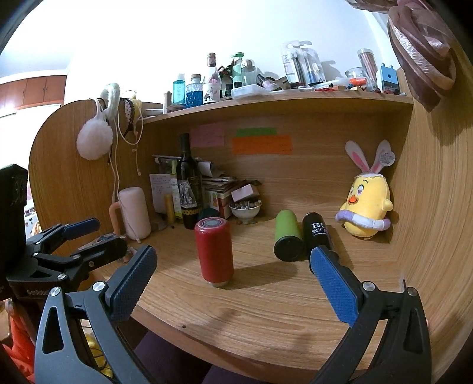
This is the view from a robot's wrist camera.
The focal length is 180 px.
1. What's the minimum gripper opening that fits around the red cup? In m, please.
0.059 m
2. So how far away from us is the wine bottle at (188, 171) in this picture? In m, please.
0.523 m
3. The wine bottle at (188, 171) less wide than 0.09 m?
Yes
4. Please estimate how far the wine bottle at (188, 171) lies from the red cup at (212, 231). In m, please.
0.293 m
